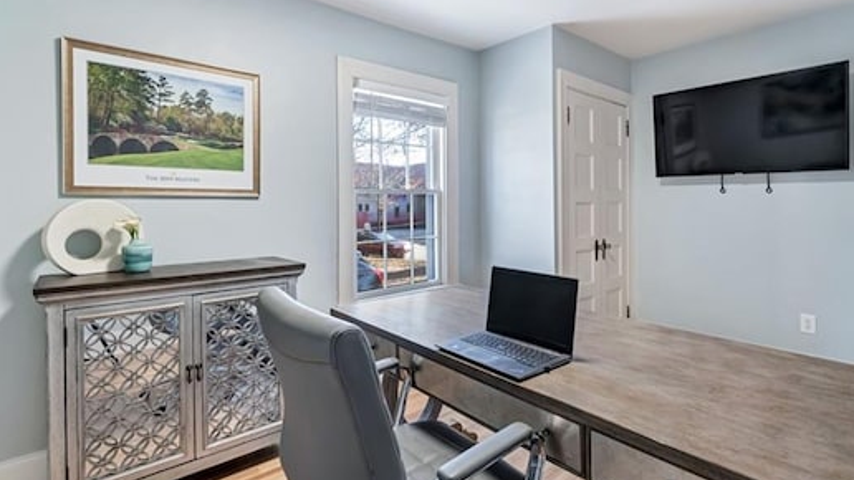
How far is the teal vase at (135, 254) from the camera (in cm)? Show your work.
Edges: (136, 239), (136, 273)
Real span ≈ 15.0 cm
Apparent span = 273 - 239 = 34 px
Focal length ≈ 460 px
Depth = focal length · real span / apparent span = 460 · 15.0 / 34 = 202.9 cm
